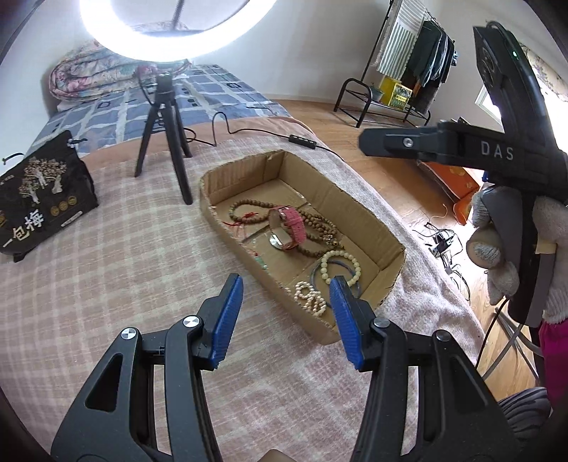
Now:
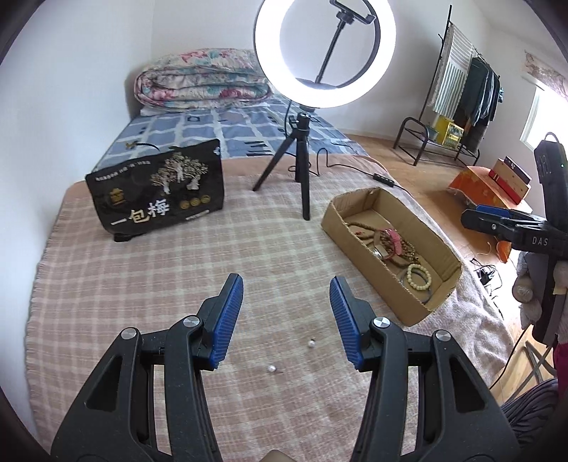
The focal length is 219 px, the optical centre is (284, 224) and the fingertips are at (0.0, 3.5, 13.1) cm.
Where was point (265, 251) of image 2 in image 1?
[128, 253]
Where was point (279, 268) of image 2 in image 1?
[142, 275]
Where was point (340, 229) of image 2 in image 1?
[210, 216]
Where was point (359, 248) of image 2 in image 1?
[231, 240]
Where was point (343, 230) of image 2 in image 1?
[211, 217]
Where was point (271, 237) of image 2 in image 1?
[137, 234]
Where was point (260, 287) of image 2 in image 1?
[119, 302]
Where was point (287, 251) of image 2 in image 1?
[153, 251]
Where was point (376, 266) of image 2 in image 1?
[255, 267]
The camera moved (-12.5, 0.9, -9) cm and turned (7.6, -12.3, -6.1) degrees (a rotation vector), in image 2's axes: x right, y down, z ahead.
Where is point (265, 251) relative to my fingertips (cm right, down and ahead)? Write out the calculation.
In image 1: (128, 253)
Lens distortion: too large to triangulate
Depth by eye ≈ 35.8 cm
Right of the camera = (x - centre x) × depth / focal length = (265 - 284) × 35.8 / 219 = -3.1 cm
Down from the camera = (y - centre y) × depth / focal length = (251 - 224) × 35.8 / 219 = 4.4 cm
Offset = (right, down, depth) - fingertips = (-3.1, 4.4, 35.8) - (0.0, 3.5, 13.1) = (-3.1, 0.9, 22.7) cm
Would closing now pinch that exact spot? no
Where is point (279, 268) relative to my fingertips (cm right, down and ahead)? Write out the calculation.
In image 1: (142, 275)
Lens distortion: too large to triangulate
Depth by eye ≈ 34.0 cm
Right of the camera ≈ -0.8 cm
Down from the camera ≈ 7.0 cm
Offset = (right, down, depth) - fingertips = (-0.8, 7.0, 34.0) - (0.0, 3.5, 13.1) = (-0.8, 3.5, 20.9) cm
Would closing now pinch that exact spot? no
